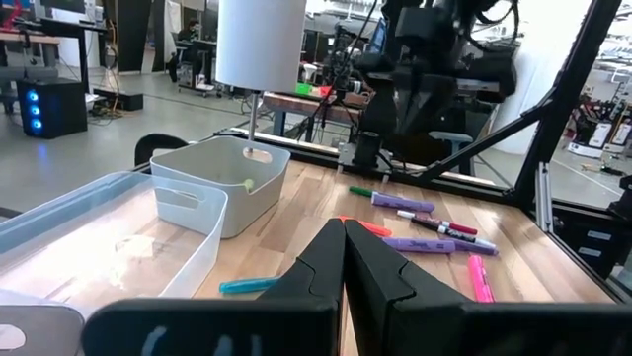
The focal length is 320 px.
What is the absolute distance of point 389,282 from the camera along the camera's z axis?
65mm

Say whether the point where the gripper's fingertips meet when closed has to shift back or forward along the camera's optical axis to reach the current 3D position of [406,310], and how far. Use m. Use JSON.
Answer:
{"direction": "back", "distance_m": 0.055}

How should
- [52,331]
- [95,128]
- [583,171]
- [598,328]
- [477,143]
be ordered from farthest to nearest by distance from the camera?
[583,171] → [95,128] → [477,143] → [52,331] → [598,328]

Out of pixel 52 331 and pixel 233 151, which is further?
pixel 233 151

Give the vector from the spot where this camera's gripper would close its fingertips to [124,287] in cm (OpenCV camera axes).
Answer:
(-19.7, 8.2, 19.6)

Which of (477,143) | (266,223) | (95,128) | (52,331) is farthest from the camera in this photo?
(95,128)

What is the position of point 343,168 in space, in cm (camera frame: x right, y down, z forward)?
(5.7, -3.1, 74.5)

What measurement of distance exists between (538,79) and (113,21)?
482.1 centimetres

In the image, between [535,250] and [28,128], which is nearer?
[535,250]

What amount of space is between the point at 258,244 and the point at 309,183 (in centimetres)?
24.6

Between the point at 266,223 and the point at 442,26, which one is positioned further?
the point at 266,223

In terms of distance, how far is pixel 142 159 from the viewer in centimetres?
61.4

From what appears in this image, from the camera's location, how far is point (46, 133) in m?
2.76

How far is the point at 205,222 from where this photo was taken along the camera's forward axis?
397 mm

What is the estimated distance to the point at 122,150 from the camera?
2792 millimetres

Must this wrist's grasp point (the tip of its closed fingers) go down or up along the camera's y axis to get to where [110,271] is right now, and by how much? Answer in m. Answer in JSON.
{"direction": "down", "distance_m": 0.072}

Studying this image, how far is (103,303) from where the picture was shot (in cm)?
28.7

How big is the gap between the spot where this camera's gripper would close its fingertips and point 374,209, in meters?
0.48

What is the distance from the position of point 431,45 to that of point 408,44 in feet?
0.09

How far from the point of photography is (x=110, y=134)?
3.10 metres

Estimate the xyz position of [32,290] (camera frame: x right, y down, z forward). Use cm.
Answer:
(-26.1, 9.8, 28.8)

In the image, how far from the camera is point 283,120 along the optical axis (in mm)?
1519

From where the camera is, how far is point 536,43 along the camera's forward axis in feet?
12.21

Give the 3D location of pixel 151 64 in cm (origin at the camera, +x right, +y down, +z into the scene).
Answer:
(-232.5, -163.3, 442.0)

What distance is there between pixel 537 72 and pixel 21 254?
473.2cm

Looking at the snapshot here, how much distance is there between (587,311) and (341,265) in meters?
0.04

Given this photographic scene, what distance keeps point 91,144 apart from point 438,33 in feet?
10.71
